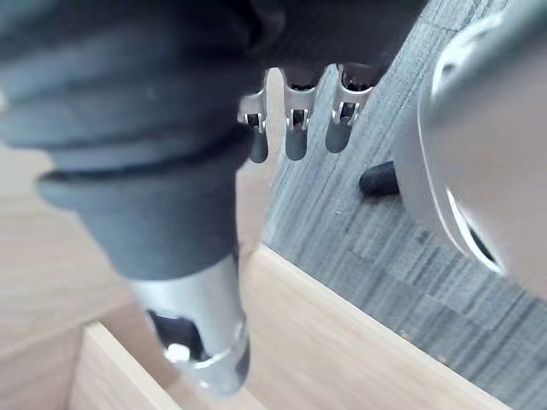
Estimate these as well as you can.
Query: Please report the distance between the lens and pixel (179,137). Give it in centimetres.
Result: 4.9 cm
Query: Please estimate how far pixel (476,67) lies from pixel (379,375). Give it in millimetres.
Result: 599 mm
